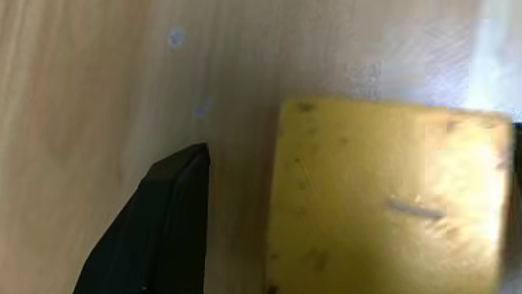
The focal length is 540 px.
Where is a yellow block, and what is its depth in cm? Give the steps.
Pixel: (388, 215)
Endpoints: (270, 202), (505, 226)
Span in pixels = √((505 − 270)² + (226 − 202)²) = 236 px
Real span ≈ 4.6 cm
Distance from the camera = focal length × real span ÷ span in pixels = 540 × 4.6 ÷ 236 = 10.5 cm
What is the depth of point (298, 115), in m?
0.11
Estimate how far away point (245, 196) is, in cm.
14.1
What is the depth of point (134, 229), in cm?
9.0
